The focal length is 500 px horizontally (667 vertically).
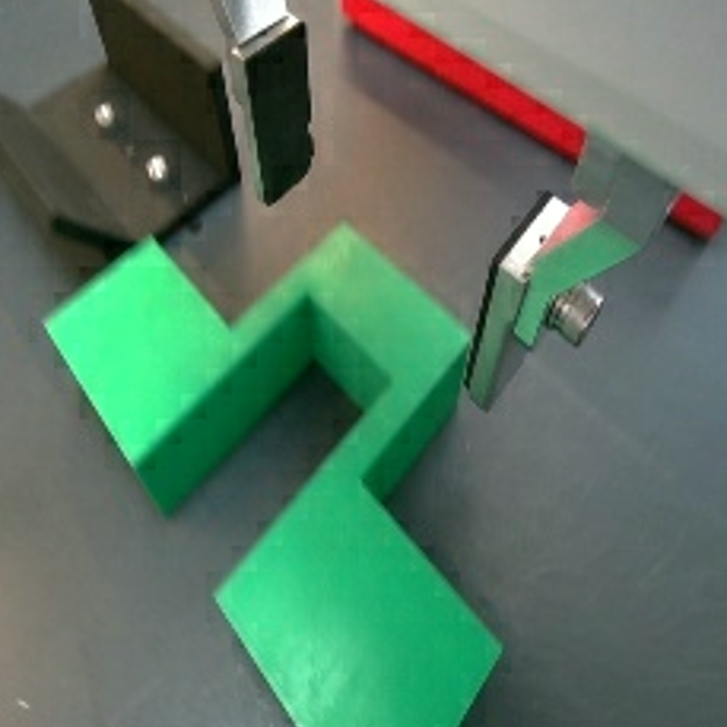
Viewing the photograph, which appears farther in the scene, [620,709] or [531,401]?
[531,401]

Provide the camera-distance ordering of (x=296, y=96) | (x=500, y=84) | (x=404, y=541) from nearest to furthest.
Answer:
(x=404, y=541)
(x=296, y=96)
(x=500, y=84)

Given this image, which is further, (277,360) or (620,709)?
(277,360)

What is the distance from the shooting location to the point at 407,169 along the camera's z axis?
252 mm

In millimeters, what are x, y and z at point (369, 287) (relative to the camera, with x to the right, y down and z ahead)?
(2, -20, 177)

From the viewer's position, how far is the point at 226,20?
0.473 ft

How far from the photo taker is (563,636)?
0.499 feet

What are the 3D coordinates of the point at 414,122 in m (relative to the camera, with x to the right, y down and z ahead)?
(0.027, -0.098, 0.270)

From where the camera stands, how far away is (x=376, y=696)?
118 millimetres

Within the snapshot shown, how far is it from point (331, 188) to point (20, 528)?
16.9 centimetres

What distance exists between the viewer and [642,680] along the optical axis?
0.482 feet

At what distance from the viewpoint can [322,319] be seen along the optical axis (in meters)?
0.177

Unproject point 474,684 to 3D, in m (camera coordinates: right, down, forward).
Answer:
(0.027, 0.058, 0.119)

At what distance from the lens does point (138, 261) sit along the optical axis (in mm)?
182

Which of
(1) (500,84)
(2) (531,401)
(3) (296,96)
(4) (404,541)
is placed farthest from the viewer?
(1) (500,84)

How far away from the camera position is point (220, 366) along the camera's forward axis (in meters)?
0.161

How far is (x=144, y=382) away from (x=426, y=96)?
200 mm

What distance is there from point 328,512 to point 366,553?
0.014 meters

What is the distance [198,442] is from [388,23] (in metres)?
0.224

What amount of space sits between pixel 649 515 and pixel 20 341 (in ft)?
0.815

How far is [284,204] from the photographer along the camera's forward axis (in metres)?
0.240

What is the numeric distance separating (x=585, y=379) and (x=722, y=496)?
0.173 feet

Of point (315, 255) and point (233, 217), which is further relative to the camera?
point (233, 217)
